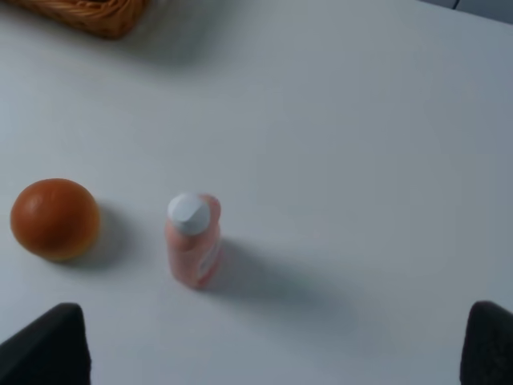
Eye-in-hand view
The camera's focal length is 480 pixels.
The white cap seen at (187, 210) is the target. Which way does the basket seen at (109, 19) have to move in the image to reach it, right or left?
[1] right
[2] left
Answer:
[1] right
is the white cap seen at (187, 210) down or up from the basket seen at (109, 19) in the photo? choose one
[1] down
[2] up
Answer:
[1] down
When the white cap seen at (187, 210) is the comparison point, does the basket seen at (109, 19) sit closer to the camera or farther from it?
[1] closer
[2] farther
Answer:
[2] farther
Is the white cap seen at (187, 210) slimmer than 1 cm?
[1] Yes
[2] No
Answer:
[2] No
